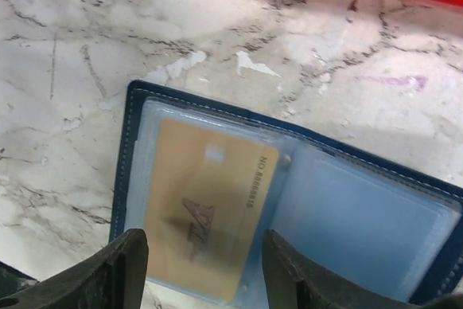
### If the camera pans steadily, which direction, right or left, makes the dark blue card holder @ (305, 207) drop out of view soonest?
Left

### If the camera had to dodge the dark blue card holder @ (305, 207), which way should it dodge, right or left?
Left

